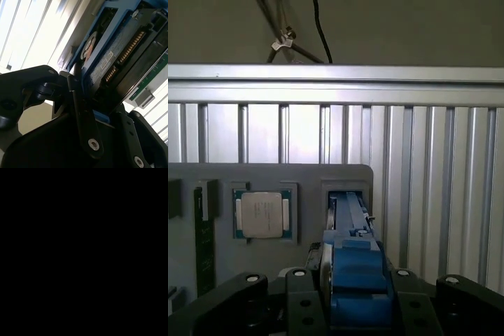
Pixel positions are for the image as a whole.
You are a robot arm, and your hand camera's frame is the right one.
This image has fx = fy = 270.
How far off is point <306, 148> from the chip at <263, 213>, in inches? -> 2.9 in
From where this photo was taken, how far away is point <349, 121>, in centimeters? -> 26.3 cm
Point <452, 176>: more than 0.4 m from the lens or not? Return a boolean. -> False
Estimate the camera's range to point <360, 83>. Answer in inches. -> 10.3 in
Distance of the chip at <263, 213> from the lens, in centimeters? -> 24.3 cm
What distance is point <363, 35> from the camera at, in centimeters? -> 100.8 cm
